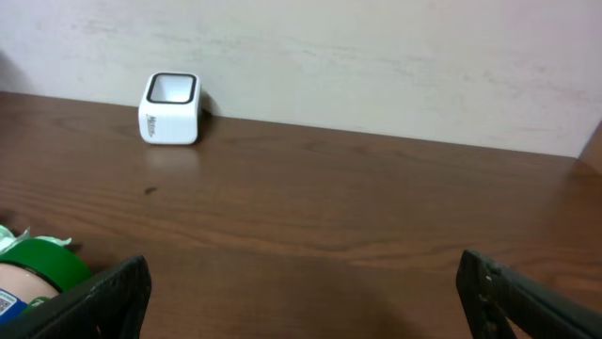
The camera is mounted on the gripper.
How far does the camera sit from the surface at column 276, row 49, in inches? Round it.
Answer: Roughly 21 in.
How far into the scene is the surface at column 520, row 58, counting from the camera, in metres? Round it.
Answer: Depth: 0.52 m.
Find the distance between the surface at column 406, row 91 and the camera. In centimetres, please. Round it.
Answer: It's roughly 57 cm from the lens.
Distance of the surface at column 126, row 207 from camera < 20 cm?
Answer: No
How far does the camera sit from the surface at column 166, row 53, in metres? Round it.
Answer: 0.56 m from the camera.
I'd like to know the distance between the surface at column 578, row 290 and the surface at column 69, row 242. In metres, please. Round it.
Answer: My estimate is 0.52 m.
